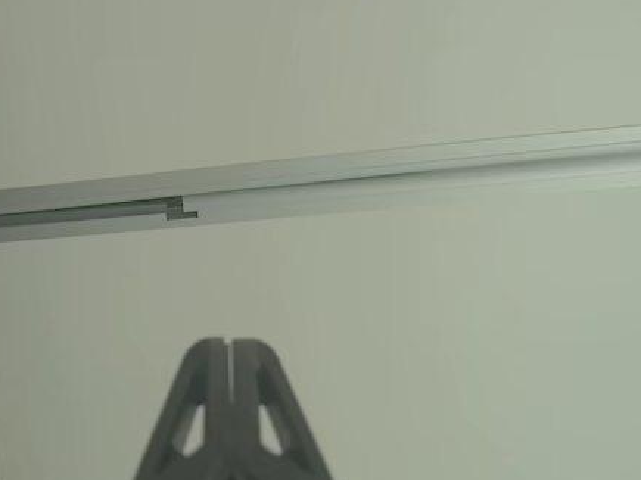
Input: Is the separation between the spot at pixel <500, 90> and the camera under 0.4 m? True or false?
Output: False.
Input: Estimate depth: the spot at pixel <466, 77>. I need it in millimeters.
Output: 483
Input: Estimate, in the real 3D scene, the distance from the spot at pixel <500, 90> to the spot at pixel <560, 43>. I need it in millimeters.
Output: 45
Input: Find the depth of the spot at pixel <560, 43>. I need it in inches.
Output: 19.0
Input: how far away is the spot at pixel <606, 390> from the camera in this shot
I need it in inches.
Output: 25.5
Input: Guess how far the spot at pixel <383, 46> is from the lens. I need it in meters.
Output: 0.482
